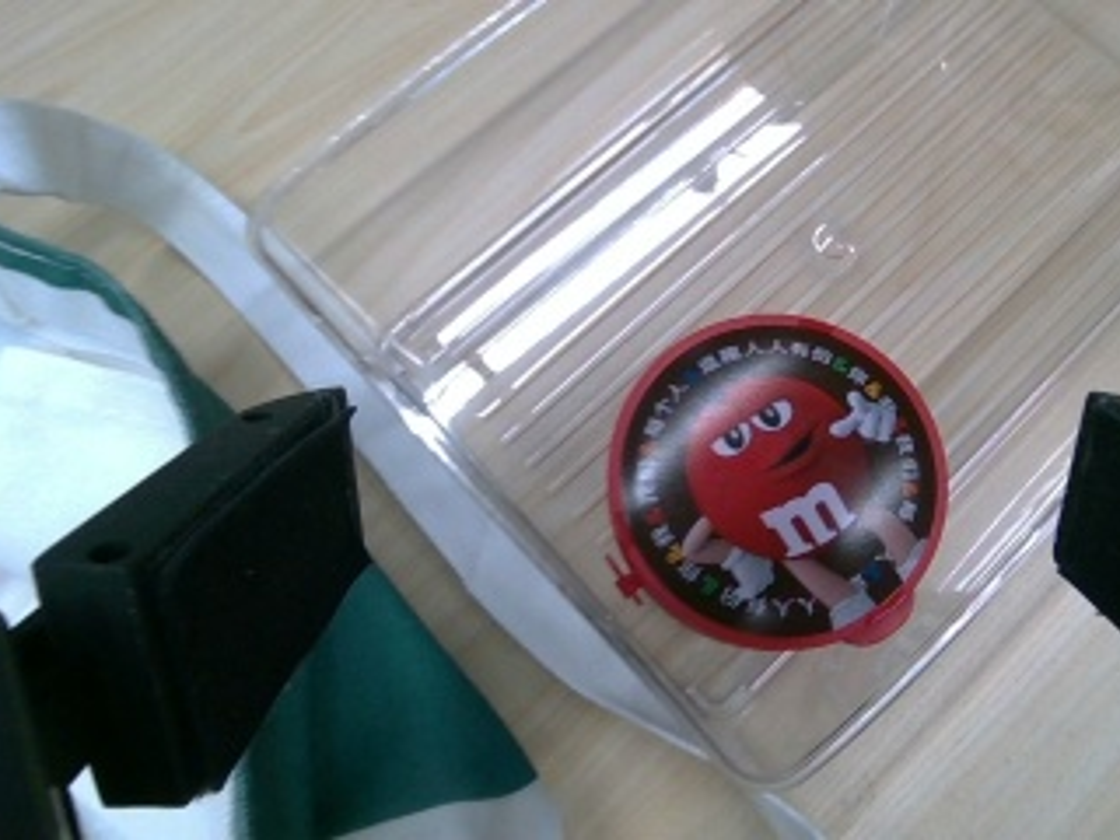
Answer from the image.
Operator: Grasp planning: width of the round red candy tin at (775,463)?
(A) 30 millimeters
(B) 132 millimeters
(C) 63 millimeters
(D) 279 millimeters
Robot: (C) 63 millimeters
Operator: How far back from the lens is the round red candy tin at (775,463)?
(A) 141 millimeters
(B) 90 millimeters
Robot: (A) 141 millimeters
